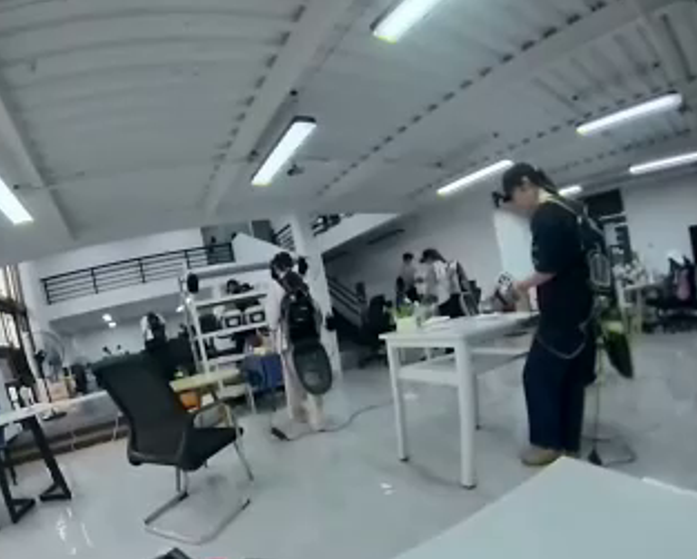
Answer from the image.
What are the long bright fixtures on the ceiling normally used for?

They are used to light up the room.

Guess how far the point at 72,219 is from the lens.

Roughly 3.42 m.

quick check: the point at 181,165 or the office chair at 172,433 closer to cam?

The office chair at 172,433.

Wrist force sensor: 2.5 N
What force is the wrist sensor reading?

The wrist force sensor reads 2.5 N.

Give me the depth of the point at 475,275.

Roughly 6.01 m.

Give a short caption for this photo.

People at work in a large, bright workspace

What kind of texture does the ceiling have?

Ridged, with parallel lines

